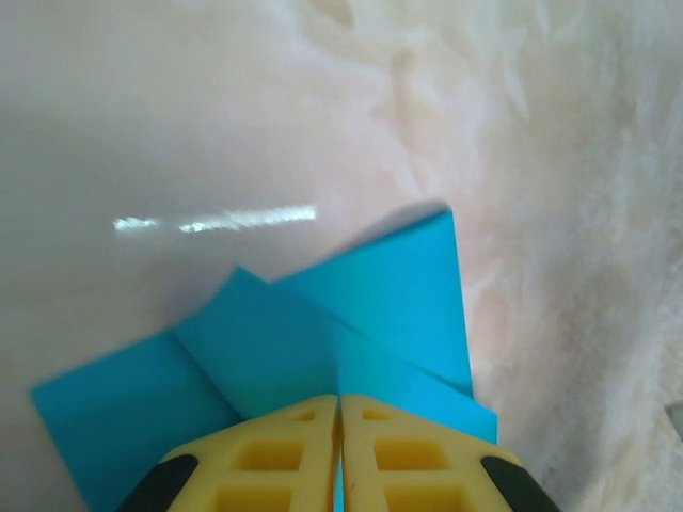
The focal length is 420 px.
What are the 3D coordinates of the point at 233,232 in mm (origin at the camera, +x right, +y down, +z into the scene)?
(-18, -5, 74)

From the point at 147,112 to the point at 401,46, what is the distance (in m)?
0.057

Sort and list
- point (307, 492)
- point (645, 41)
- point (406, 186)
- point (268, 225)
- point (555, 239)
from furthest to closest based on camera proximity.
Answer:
point (645, 41), point (555, 239), point (406, 186), point (268, 225), point (307, 492)

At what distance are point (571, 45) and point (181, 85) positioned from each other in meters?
0.131

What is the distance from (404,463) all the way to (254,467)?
26 millimetres

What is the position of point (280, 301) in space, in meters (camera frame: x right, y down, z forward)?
(-0.011, 0.008, 0.081)

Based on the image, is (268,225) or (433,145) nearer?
(268,225)

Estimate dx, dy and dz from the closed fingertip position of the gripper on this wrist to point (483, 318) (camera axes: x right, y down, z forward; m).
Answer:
(0.044, -0.017, 0.032)

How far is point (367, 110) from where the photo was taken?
3.50 inches

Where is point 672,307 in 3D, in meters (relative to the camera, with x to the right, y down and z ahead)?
(0.198, 0.028, 0.244)

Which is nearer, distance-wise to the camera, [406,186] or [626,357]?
[406,186]

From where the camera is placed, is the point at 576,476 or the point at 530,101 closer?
the point at 530,101

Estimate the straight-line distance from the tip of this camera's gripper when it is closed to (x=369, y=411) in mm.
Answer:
15

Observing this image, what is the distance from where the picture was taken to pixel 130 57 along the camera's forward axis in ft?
0.200

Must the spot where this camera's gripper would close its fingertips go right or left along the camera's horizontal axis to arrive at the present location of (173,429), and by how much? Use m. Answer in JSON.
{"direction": "left", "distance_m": 0.029}

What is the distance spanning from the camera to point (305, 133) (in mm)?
80

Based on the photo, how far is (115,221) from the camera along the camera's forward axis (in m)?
0.063

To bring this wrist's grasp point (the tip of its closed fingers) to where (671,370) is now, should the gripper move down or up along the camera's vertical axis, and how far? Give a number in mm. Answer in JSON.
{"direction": "down", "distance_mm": 35}

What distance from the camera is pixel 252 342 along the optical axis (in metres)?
0.079

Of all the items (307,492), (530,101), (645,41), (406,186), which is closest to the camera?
(307,492)

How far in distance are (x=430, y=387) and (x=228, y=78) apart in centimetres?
8.9

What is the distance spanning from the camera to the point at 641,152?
184 millimetres

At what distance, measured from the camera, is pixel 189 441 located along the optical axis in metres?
0.075

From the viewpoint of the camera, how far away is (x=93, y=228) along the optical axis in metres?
0.061

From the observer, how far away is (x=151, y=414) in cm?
7.0

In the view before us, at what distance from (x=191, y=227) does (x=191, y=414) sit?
0.109ft

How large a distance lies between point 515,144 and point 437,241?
0.145 feet
